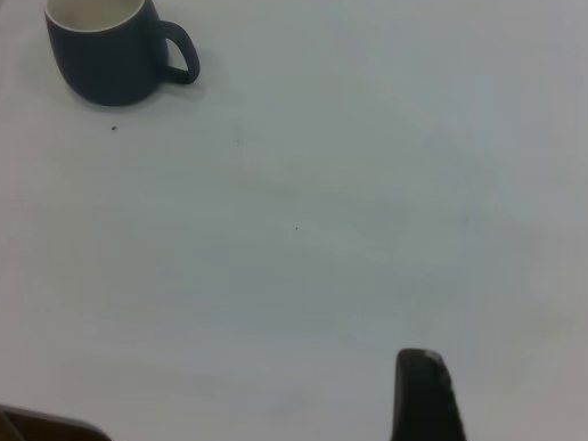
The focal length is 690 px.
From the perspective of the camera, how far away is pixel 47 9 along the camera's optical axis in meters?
0.54

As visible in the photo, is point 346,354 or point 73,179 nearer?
point 346,354

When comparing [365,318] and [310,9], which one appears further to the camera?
[310,9]

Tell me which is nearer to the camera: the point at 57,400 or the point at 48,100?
the point at 57,400

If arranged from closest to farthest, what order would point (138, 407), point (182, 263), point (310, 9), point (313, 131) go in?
point (138, 407) → point (182, 263) → point (313, 131) → point (310, 9)

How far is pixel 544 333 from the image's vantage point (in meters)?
0.49

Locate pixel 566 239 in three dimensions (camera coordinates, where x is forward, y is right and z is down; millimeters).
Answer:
(535, 209, 15)

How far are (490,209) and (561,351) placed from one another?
122 millimetres

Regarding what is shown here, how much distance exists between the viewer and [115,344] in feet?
1.62

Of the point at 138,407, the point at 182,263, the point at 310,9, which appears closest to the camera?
the point at 138,407

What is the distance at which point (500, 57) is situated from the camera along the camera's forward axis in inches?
24.95

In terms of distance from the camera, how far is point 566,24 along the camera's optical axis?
0.66 meters

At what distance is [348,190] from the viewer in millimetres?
560

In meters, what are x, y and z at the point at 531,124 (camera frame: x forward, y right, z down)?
(0.593, 0.203, -0.082)

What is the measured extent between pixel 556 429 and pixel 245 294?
0.23 meters

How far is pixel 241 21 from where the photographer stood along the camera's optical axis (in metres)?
0.66

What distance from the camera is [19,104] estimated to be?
61.1 centimetres

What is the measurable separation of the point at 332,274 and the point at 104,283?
6.70 inches

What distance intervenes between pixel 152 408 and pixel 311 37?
1.204ft

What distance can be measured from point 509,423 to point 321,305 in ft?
0.49

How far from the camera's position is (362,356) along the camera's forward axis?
1.600ft

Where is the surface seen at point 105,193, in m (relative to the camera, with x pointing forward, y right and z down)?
(0.561, -0.152, -0.022)

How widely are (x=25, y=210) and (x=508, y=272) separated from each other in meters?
0.38
